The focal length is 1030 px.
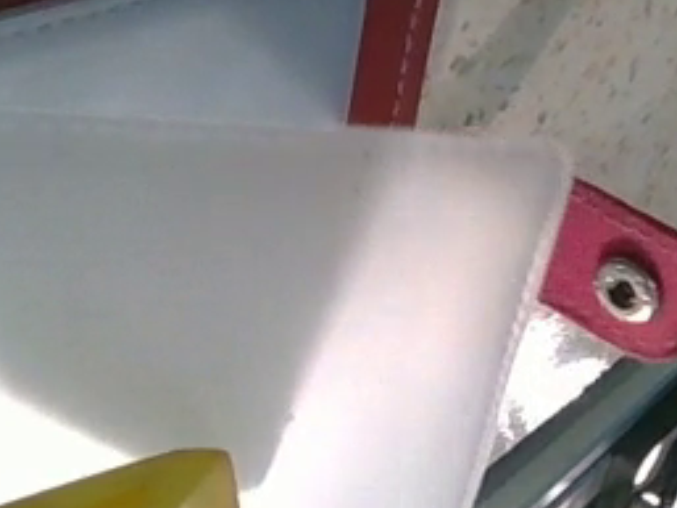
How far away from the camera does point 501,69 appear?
0.152 metres

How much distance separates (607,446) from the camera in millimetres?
335

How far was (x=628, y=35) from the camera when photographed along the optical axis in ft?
0.578

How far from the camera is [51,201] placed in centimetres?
8.8

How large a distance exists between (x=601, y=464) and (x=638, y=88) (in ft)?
0.598

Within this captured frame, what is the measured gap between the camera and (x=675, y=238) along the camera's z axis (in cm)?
13.2

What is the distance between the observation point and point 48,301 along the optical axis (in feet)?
0.305

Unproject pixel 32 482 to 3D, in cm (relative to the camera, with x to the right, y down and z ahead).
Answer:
(-2.9, 2.2, 10.5)

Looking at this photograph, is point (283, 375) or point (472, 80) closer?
point (283, 375)

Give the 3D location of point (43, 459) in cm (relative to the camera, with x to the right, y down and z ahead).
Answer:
(-2.8, 1.9, 10.4)

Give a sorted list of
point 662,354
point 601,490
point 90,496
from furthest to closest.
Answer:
1. point 601,490
2. point 662,354
3. point 90,496

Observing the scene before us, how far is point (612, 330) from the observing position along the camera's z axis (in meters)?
0.144

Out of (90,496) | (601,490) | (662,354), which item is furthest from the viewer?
(601,490)

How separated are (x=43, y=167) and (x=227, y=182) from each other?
1.5cm

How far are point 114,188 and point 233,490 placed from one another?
0.096 feet

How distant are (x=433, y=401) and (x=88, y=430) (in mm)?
34

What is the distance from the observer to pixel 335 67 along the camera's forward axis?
112mm

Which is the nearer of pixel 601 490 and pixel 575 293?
pixel 575 293

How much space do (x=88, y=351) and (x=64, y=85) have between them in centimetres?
2.4

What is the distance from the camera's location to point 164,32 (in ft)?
0.305

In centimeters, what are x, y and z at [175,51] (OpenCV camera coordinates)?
(-1.5, -1.9, 9.5)

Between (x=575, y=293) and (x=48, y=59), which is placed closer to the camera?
(x=48, y=59)

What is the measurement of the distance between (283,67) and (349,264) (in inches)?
0.91
